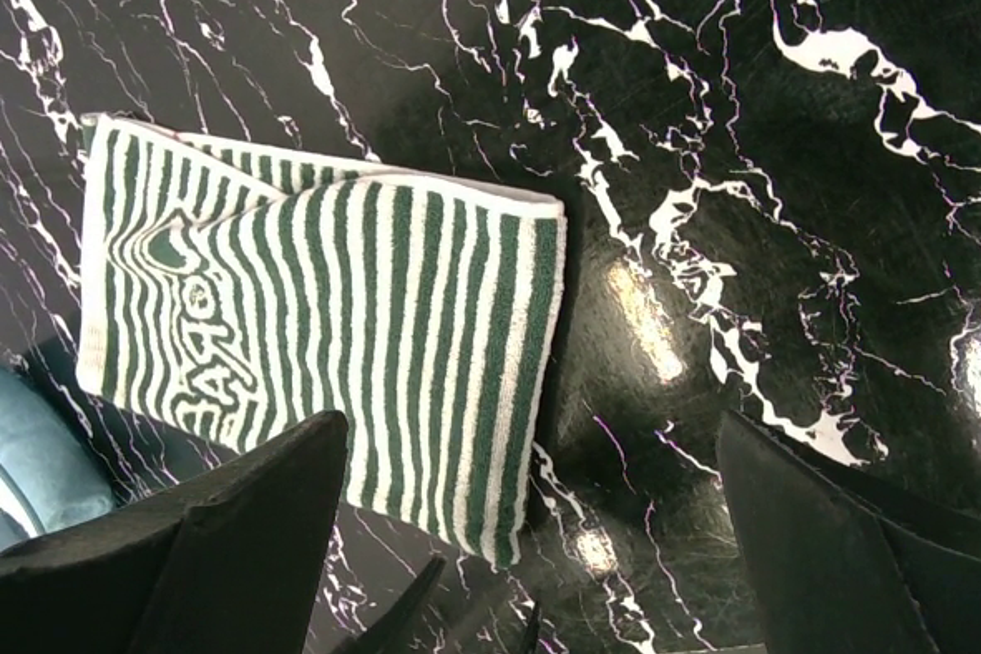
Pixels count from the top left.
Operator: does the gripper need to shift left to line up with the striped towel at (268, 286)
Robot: yes
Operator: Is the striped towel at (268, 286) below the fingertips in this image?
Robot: no
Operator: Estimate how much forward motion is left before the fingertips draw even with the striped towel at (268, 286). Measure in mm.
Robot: 176 millimeters
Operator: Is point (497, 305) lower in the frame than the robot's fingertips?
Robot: no
